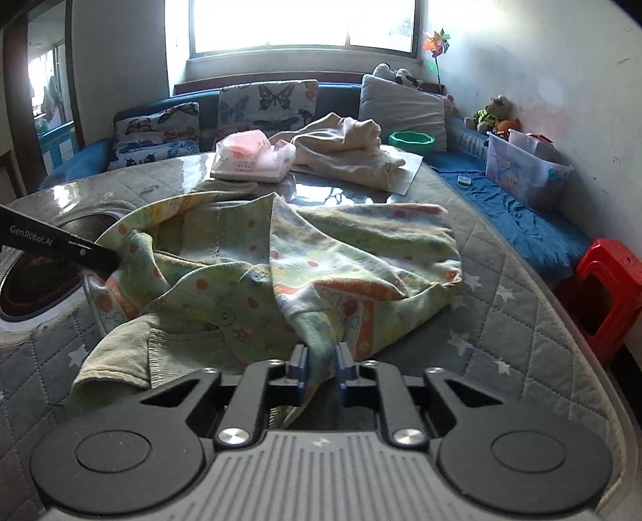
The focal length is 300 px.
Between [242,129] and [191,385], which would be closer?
[191,385]

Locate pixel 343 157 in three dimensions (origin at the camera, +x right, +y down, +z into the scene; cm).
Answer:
(3.6, -19.5, 45.7)

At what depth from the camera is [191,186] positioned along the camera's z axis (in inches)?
16.80

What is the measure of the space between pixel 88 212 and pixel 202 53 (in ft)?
8.211

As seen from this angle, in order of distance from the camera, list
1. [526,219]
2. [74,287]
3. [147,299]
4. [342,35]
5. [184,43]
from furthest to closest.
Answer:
1. [342,35]
2. [184,43]
3. [526,219]
4. [74,287]
5. [147,299]

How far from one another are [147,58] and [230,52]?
0.849 m

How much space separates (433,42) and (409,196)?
6.652 feet

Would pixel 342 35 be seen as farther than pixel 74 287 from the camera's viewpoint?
Yes

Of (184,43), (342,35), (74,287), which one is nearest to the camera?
(74,287)

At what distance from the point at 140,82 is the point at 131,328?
7.173 ft

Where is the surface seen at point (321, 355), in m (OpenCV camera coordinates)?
(0.000, 0.041, 0.152)

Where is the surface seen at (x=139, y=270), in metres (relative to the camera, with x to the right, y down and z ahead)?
(-0.137, -0.006, 0.196)

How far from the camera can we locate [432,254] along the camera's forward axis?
27.8 centimetres

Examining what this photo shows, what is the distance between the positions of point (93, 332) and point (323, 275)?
210 millimetres

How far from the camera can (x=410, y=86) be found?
1.677 metres

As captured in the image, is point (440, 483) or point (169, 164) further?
point (169, 164)

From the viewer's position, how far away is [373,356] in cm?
20.3

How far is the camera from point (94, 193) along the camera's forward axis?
444 millimetres

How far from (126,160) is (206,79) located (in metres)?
0.879

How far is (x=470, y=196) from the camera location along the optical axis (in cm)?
114.9

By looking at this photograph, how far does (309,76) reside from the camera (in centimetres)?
189.9

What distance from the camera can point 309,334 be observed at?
158mm

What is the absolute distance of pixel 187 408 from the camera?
0.208 feet
